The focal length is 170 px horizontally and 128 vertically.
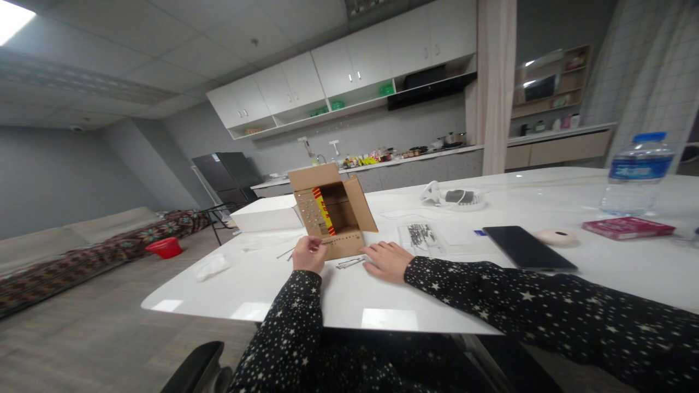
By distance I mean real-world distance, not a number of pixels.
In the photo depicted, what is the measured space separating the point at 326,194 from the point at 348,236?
0.265m

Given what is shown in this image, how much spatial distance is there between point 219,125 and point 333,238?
10.868 ft

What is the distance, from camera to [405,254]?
14.31 inches

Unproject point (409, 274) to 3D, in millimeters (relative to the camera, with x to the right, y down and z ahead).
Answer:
(111, 184, 316)

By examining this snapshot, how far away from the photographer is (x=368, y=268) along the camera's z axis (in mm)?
382

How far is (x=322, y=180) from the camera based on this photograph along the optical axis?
1.633 ft

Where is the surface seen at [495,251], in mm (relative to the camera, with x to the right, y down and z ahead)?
(318, 152, 374)

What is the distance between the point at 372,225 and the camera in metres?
0.432

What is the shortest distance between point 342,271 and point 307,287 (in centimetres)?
10.5

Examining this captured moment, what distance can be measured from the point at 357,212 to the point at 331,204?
8.87 inches

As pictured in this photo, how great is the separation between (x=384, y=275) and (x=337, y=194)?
38.4 cm

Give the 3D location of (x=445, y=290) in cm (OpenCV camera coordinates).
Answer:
(15.3, 19.4, 27.2)

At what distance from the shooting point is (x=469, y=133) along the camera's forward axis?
227.9cm

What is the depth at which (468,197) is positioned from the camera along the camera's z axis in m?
0.571

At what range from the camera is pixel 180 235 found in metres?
3.864

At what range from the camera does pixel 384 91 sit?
84.04 inches

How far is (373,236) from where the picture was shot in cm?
52.7

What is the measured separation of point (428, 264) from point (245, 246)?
67.0cm
